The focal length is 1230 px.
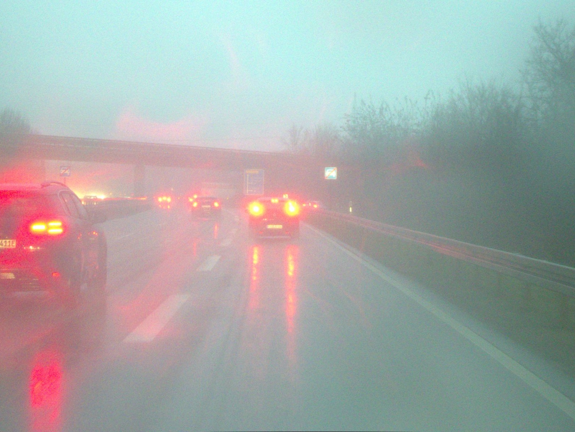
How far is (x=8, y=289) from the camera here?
14.5 meters

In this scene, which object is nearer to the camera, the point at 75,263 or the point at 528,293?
the point at 75,263

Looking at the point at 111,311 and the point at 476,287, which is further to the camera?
the point at 476,287

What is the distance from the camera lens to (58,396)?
14607 mm

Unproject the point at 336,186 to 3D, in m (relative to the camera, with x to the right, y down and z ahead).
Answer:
(2.57, -1.51, 63.82)

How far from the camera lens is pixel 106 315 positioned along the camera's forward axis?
14.7m

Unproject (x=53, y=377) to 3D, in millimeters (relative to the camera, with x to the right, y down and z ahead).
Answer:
(-2772, 1898, 14633)

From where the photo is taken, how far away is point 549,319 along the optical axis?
14.3 meters

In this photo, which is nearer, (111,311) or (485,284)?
(111,311)

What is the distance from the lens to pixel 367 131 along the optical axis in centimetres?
6358

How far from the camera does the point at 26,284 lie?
14560 millimetres

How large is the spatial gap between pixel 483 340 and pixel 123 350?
4474mm

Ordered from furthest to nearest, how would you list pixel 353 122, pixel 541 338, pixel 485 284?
pixel 353 122 → pixel 485 284 → pixel 541 338

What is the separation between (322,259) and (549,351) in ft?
170

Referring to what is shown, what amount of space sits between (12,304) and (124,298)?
1.30 metres

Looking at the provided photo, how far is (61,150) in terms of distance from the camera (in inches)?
2507

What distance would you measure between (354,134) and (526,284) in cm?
4405

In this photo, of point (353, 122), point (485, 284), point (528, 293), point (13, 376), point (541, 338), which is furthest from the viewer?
point (353, 122)

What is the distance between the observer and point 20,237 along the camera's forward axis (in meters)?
14.6

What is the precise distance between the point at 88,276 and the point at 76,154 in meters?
50.0

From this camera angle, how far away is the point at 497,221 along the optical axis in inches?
1990

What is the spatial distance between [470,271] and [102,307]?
1047cm

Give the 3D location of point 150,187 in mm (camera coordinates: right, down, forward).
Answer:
(-7179, -1483, 64353)
